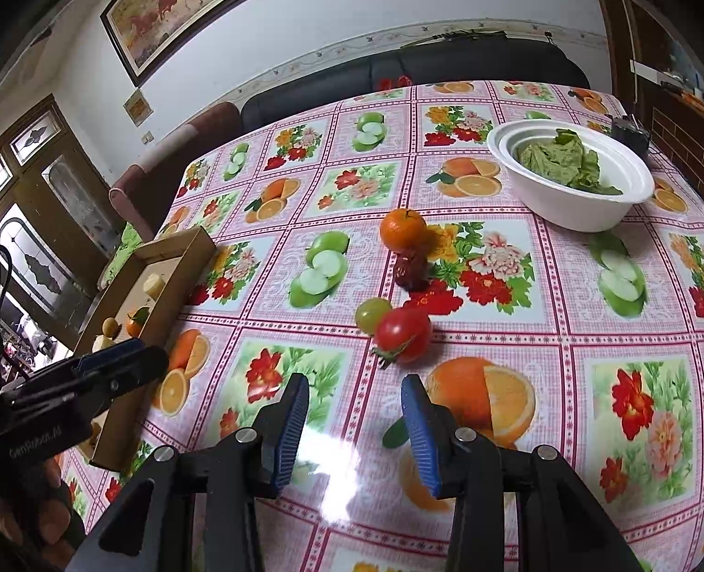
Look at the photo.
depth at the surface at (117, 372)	4.0 in
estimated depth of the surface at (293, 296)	9.3 in
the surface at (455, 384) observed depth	5.8 in
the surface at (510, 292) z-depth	6.8 in
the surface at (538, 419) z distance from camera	4.6 in
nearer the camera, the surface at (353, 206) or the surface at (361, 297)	The surface at (361, 297)
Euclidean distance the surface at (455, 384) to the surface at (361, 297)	3.7 in
